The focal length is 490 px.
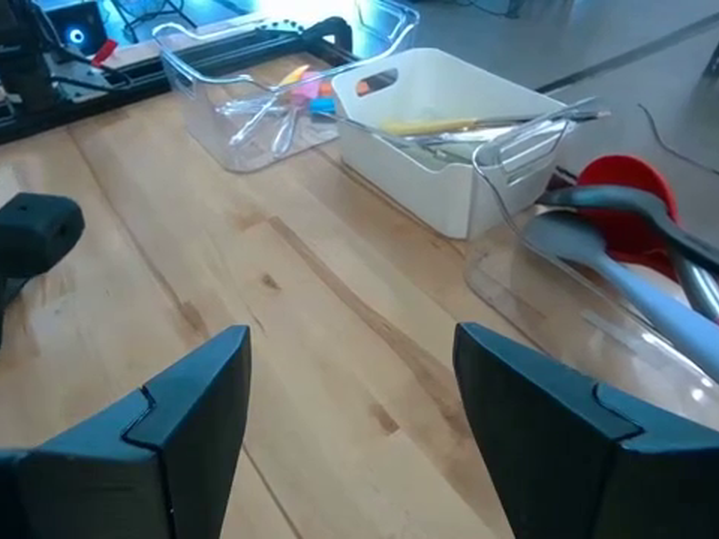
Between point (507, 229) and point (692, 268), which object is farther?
point (507, 229)

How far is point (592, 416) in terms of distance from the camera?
0.226 feet

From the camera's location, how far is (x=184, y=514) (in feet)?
0.21

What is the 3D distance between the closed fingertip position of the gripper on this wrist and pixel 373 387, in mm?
226

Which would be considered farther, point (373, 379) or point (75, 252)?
point (75, 252)

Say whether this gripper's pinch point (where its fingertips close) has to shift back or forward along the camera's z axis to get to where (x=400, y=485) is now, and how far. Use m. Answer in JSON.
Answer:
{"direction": "forward", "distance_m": 0.173}

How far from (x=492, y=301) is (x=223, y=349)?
319mm

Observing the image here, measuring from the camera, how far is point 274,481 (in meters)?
0.28

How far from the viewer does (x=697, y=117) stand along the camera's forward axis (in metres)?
2.34

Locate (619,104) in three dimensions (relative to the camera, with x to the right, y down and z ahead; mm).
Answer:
(1238, -795, 2433)

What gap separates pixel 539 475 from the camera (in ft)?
0.26

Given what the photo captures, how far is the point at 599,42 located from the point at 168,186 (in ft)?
10.41

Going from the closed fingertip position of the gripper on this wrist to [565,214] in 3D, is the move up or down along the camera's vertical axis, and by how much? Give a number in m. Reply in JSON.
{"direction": "up", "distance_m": 0.059}

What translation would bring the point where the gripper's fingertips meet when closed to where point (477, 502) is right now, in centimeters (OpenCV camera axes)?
(6.4, 11.3, 16.9)

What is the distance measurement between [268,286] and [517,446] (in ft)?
1.04

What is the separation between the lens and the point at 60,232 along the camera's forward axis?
0.29m

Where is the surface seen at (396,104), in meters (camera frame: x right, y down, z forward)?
(0.039, -0.181, 0.536)

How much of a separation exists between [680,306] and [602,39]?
328.0 centimetres

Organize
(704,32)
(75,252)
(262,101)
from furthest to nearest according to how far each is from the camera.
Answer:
(704,32)
(262,101)
(75,252)

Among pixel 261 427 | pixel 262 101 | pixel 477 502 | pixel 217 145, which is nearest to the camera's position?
pixel 477 502

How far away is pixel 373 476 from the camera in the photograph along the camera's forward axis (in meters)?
0.29

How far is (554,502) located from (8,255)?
0.30 metres

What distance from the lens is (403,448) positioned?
0.30 meters

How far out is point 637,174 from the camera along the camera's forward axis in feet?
1.23

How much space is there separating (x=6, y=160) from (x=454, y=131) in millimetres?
477

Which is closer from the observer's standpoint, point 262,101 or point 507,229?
point 507,229

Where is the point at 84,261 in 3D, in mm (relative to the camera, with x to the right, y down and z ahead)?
(-236, -7, 397)
